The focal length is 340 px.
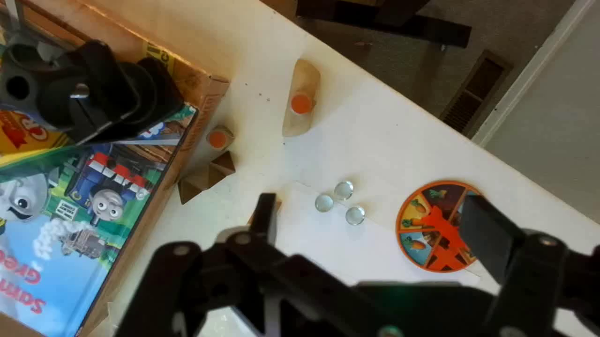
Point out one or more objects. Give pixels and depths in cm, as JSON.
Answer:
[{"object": "counter", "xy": [375, 135], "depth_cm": 33.2}, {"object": "disc", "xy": [417, 241], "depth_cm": 34.8}]

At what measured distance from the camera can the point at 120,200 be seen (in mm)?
291

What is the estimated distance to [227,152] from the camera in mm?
340

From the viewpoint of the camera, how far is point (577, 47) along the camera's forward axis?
44.63 inches

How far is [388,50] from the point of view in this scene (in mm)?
1279

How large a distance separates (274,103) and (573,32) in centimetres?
132.8

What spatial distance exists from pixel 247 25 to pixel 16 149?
0.212 m

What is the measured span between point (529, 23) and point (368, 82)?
1.262 meters

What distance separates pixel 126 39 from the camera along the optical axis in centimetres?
26.0

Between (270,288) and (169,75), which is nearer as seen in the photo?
(270,288)

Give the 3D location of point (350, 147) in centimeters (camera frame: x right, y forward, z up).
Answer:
(4.8, 33.5, 2.2)

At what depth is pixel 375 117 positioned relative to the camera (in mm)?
329

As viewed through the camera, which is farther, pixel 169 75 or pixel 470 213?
pixel 169 75

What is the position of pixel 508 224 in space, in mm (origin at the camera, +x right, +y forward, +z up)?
(76, 127, -20)

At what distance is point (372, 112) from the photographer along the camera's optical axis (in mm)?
328

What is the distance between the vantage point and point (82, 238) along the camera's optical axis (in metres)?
0.299

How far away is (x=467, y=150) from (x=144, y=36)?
0.299 metres

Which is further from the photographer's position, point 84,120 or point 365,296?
point 84,120
